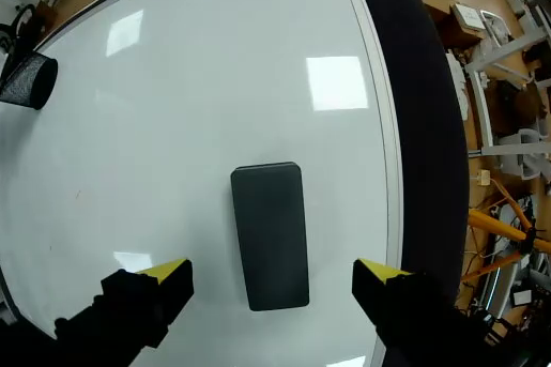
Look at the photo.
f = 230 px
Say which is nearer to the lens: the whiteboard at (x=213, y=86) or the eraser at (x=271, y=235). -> The closer one is the eraser.
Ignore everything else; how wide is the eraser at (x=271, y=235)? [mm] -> I'd put it at 46 mm.
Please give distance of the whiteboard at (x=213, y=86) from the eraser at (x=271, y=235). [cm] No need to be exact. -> My estimate is 13 cm.
